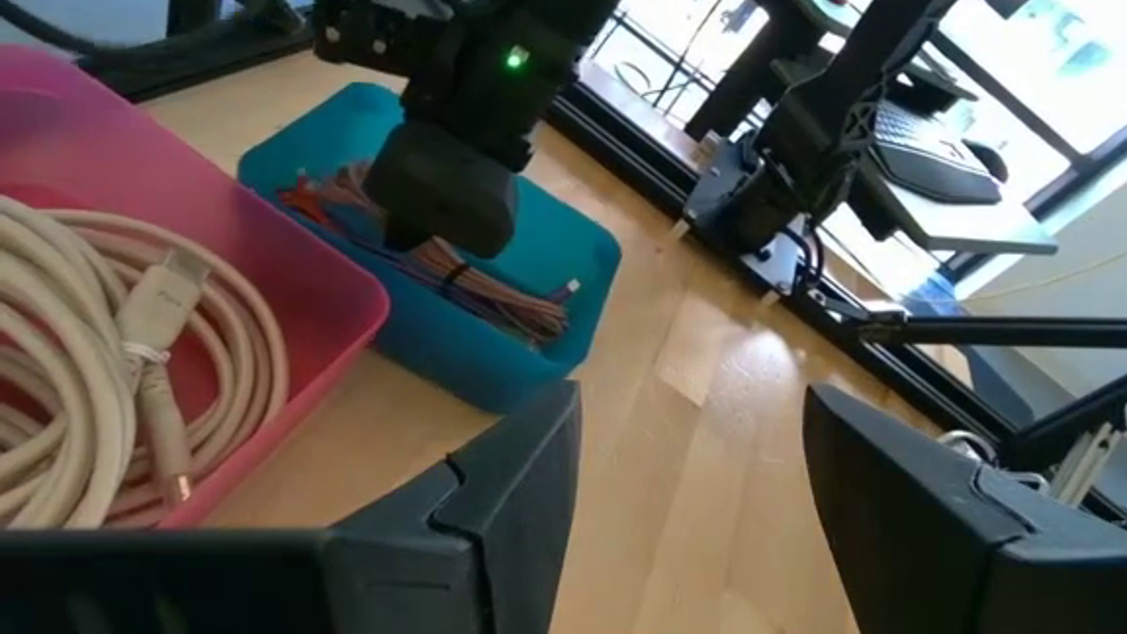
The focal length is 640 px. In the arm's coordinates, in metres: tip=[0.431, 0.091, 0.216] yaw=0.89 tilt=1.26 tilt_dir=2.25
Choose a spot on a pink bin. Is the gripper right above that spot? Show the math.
Pink bin: at (92, 157)
Spot straight below the gripper: below the image
Error right in the image ≈ -0.184 m
Error up in the image ≈ 0.179 m
Image right, in the arm's axes = (cos(yaw), sin(yaw)) = (cos(0.89), sin(0.89)) = (0.629, 0.777)
Image up, in the arm's axes = (-sin(yaw), cos(yaw)) = (-0.777, 0.629)
Move = error right × image right + error up × image up = -0.184 × (0.629, 0.777) + 0.179 × (-0.777, 0.629) = (-0.255, -0.030) m
Goal = tip + move = (0.431, 0.091) + (-0.255, -0.030) = (0.176, 0.061) m
Length of the move = √((-0.255)² + (-0.030)²) = 0.257 m
Lined up (within 0.02 m)? 0.257 ≥ 0.02, so no
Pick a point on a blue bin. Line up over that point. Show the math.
Blue bin: at (454, 349)
Spot straight below the gripper: below the image
Error right in the image ≈ -0.006 m
Error up in the image ≈ 0.158 m
Image right, in the arm's axes = (cos(yaw), sin(yaw)) = (cos(0.89), sin(0.89)) = (0.629, 0.777)
Image up, in the arm's axes = (-sin(yaw), cos(yaw)) = (-0.777, 0.629)
Move = error right × image right + error up × image up = -0.006 × (0.629, 0.777) + 0.158 × (-0.777, 0.629) = (-0.127, 0.095) m
Goal = tip + move = (0.431, 0.091) + (-0.127, 0.095) = (0.304, 0.186) m
Length of the move = √((-0.127)² + 0.095²) = 0.159 m
Lined up to begin with (within 0.02 m)? 0.159 ≥ 0.02, so no
